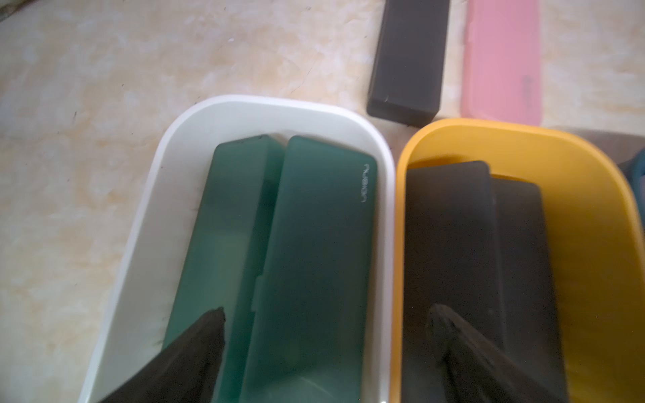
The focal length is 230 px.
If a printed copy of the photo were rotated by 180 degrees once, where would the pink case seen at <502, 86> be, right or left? Left.
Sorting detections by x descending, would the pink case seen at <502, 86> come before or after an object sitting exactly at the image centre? Before.
